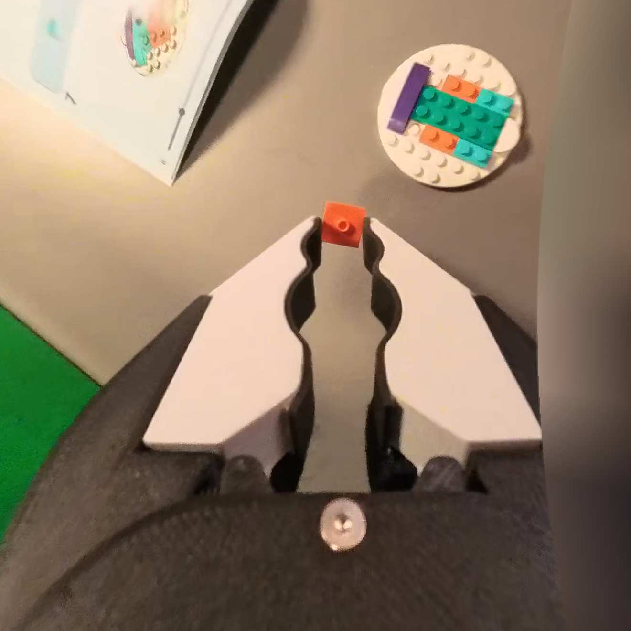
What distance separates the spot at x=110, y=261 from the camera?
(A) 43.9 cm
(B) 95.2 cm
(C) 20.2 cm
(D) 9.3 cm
C
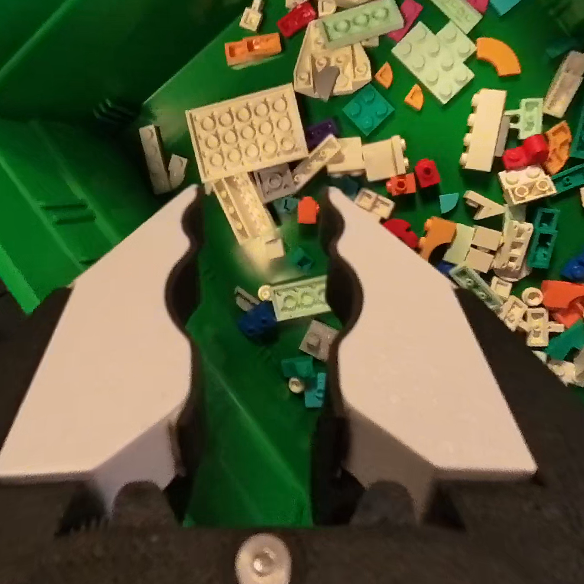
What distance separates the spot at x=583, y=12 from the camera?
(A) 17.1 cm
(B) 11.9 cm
A
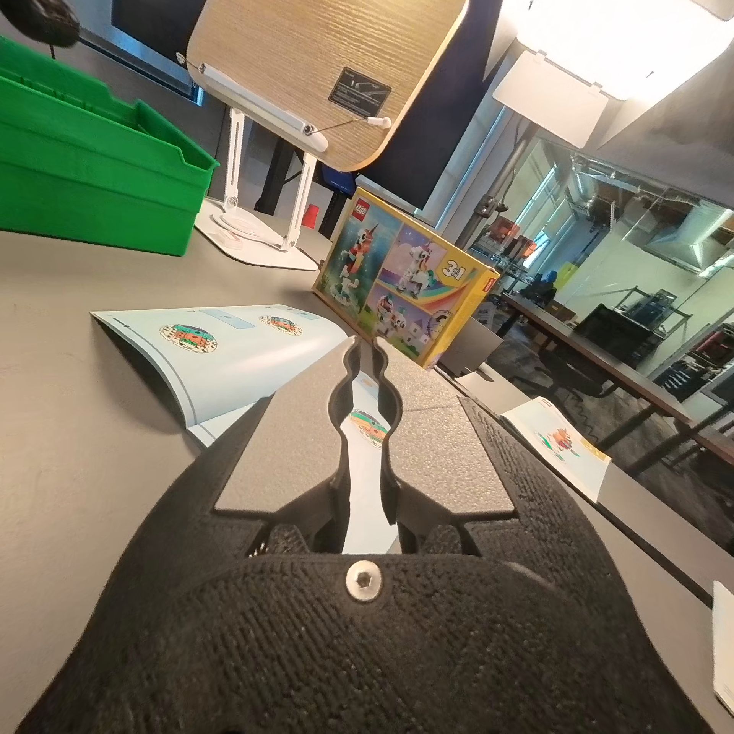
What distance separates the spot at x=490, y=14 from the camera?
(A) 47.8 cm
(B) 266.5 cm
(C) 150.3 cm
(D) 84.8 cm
C
